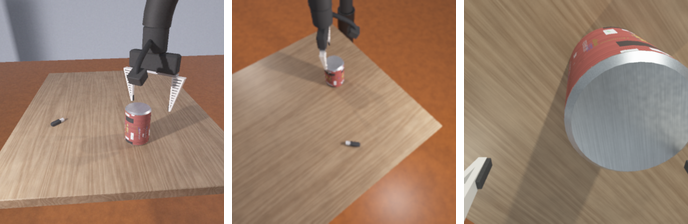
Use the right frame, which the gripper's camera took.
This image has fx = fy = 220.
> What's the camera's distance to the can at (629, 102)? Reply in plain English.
The scene depth at the can at (629, 102) is 11 cm.
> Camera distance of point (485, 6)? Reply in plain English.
Point (485, 6) lies at roughly 19 cm from the camera.
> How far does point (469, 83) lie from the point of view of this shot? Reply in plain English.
The camera's distance to point (469, 83) comes out to 23 cm.
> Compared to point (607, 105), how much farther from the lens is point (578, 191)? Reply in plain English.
Compared with point (607, 105), point (578, 191) is farther from the lens by 18 cm.
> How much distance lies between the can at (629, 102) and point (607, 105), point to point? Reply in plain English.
A straight line from the can at (629, 102) to point (607, 105) would be 1 cm long.
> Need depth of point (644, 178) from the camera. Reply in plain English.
Measured from the camera, point (644, 178) is 28 cm away.
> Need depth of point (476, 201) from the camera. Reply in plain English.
The distance from the camera to point (476, 201) is 30 cm.
